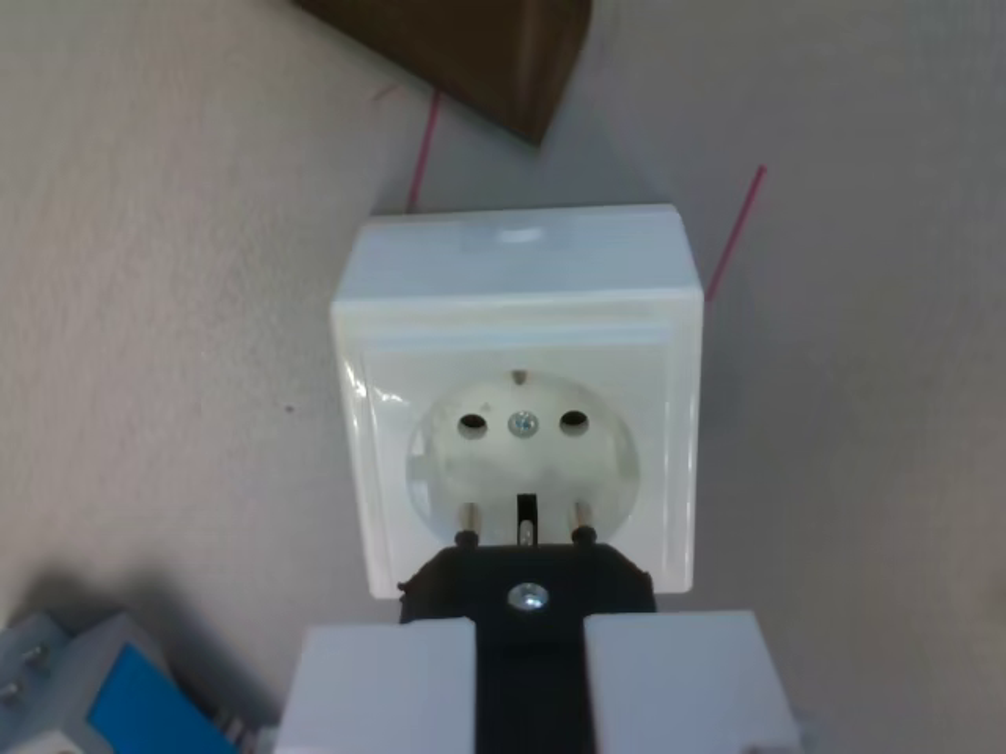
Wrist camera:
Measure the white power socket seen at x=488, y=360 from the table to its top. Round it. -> In this pose, the height of the white power socket seen at x=488, y=360 is 2 inches.
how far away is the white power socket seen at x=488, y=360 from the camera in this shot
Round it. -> Seen from the camera, the white power socket seen at x=488, y=360 lies at a depth of 6 inches.
